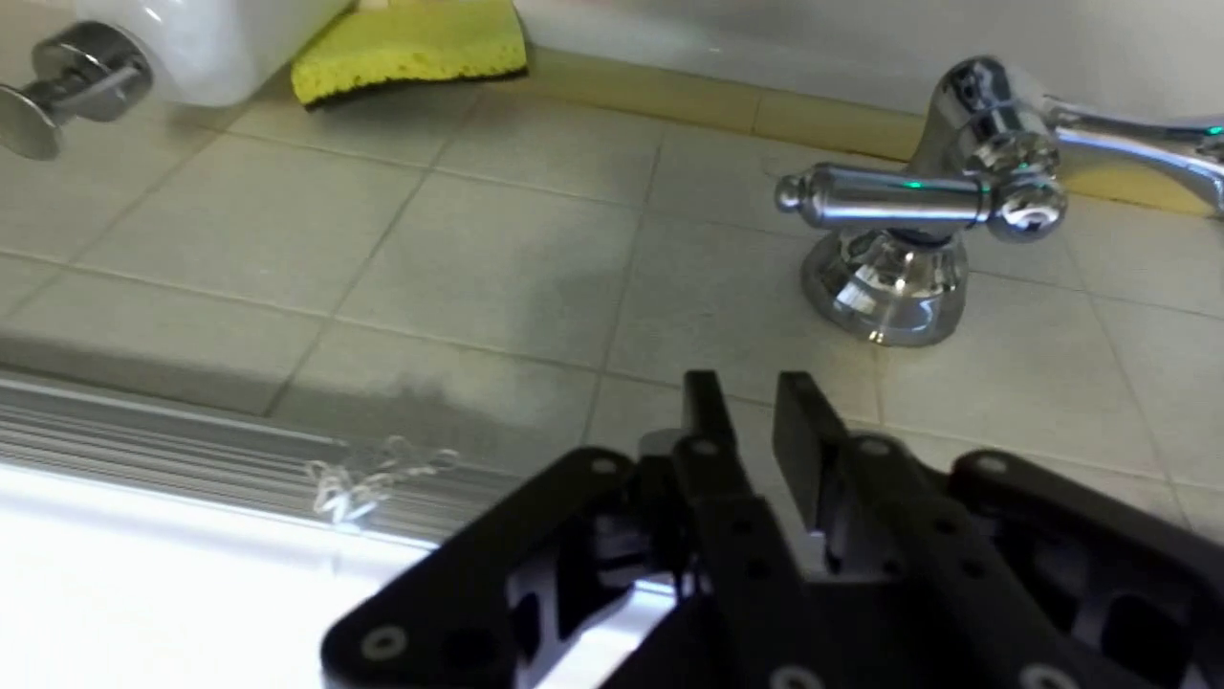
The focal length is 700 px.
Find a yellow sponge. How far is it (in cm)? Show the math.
Position in the image: (426, 39)
Opposite edges: (293, 63), (519, 28)
Size in the image = √((519 - 293)² + (63 - 28)²) = 229 px
True size ≈ 11.2 cm
Distance = focal length × true size / size in the image = 700 × 11.2 / 229 = 34.2 cm
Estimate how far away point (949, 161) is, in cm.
24.2
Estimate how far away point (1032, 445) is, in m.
0.268
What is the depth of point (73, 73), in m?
0.250
